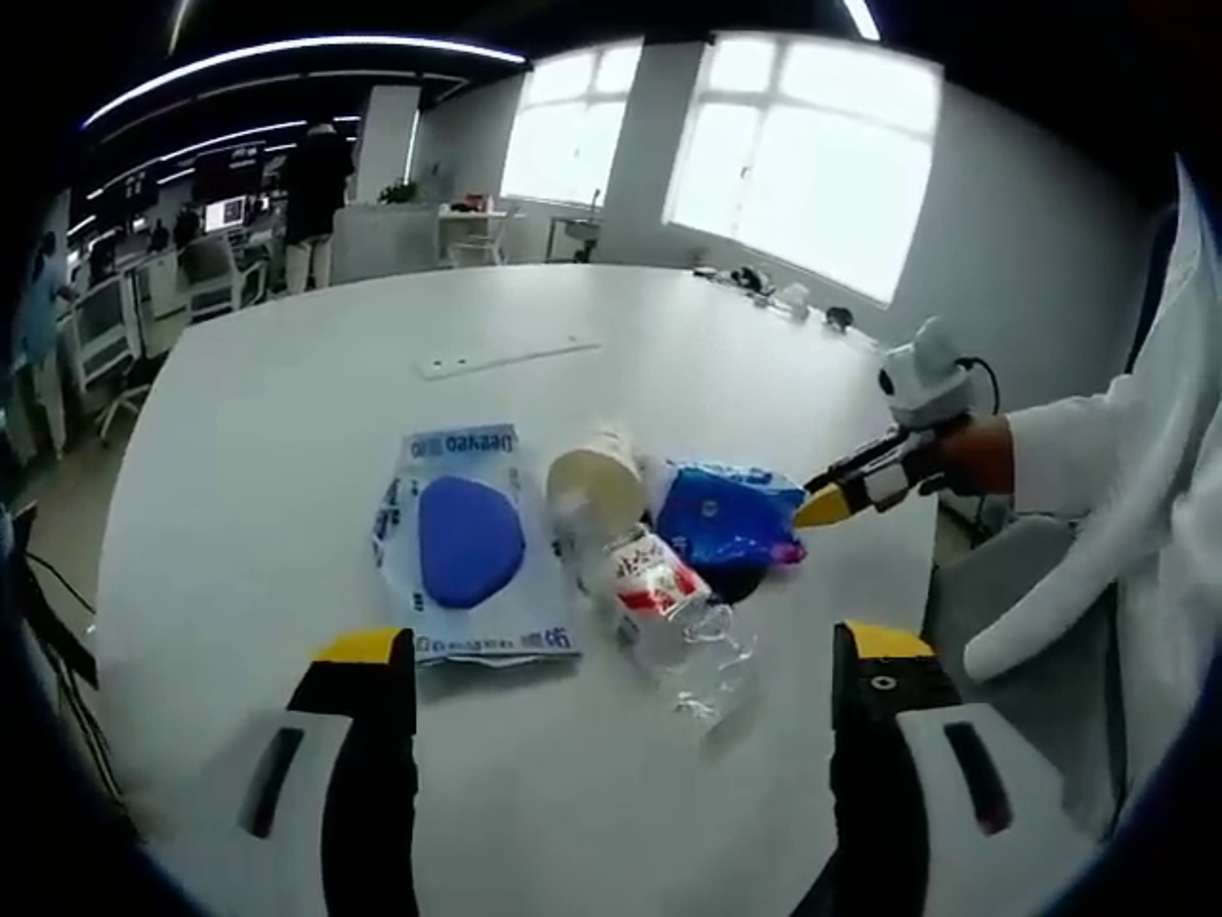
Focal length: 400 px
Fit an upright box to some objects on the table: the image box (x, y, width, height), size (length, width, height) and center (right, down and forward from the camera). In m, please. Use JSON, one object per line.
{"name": "clear plastic bottle", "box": [554, 495, 202, 233], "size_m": [0.172, 0.045, 0.056], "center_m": [0.017, 0.088, 0.228]}

